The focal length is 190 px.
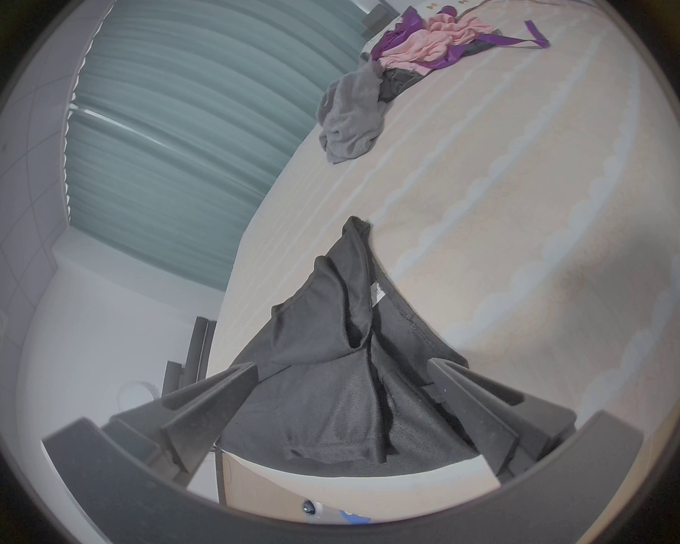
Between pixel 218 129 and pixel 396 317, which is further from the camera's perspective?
pixel 218 129

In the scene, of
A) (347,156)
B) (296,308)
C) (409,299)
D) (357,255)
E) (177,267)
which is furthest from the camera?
(177,267)

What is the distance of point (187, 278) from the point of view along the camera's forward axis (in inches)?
80.53

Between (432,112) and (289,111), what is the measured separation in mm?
1406

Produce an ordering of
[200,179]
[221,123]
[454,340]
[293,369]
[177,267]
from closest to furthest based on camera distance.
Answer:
[454,340] → [293,369] → [221,123] → [200,179] → [177,267]

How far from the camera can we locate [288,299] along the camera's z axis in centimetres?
26.2

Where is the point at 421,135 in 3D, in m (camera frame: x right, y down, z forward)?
(0.105, -0.174, 0.195)

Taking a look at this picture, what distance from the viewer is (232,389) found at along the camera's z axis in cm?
6.3

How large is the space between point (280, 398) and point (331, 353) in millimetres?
121

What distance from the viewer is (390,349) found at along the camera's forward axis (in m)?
0.136

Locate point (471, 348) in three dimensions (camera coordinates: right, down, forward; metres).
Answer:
(0.081, 0.047, 0.096)

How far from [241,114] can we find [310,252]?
4.918ft

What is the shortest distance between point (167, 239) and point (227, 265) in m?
0.770

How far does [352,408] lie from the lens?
0.407 ft

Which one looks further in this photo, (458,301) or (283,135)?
(283,135)

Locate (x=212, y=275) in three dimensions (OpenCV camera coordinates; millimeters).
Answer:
(-1641, 48, 2117)

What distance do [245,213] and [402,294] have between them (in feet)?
6.023

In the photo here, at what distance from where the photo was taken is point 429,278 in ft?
0.450

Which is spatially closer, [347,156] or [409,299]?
[409,299]

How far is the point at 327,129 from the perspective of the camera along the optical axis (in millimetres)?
291

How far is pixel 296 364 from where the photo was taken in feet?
0.698

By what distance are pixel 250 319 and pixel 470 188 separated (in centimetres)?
49.9

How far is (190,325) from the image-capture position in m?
1.873
